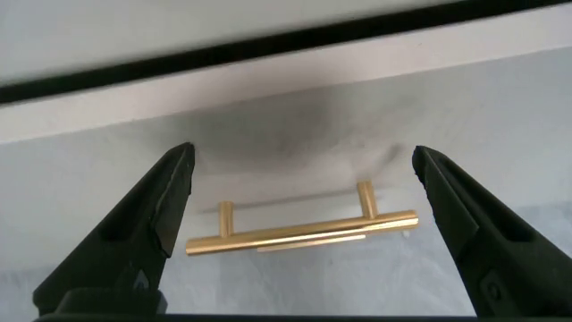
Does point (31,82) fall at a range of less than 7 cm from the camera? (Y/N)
N
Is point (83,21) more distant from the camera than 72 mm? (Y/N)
Y
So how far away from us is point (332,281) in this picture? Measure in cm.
60.5 cm
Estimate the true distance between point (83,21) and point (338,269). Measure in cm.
60.1 cm
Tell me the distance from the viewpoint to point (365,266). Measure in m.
0.602 m
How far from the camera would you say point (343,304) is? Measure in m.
0.588 m
